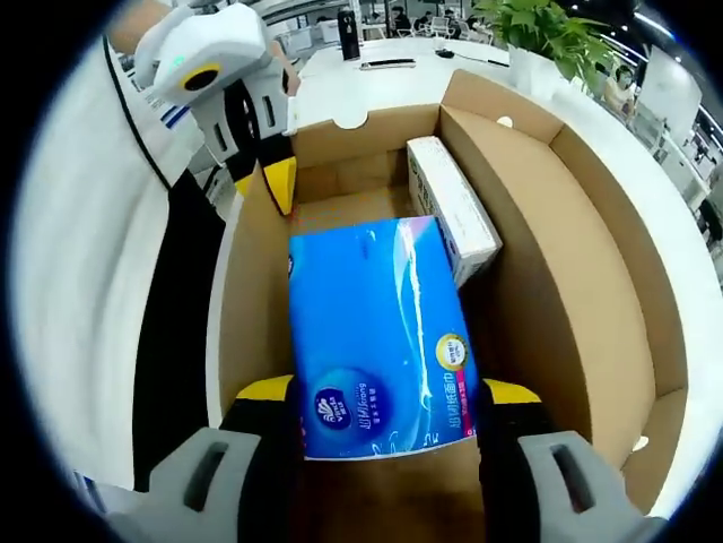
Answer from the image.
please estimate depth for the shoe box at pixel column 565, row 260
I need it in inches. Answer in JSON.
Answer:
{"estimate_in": 3.6}
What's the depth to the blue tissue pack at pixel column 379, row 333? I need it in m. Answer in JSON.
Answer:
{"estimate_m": 0.109}
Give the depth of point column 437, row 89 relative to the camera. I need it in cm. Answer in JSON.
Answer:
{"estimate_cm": 14.4}
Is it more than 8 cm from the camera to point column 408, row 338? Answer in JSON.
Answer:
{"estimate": true}
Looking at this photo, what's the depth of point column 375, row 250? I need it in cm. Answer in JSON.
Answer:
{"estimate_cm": 12.8}
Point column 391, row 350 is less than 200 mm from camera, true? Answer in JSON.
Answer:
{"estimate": true}
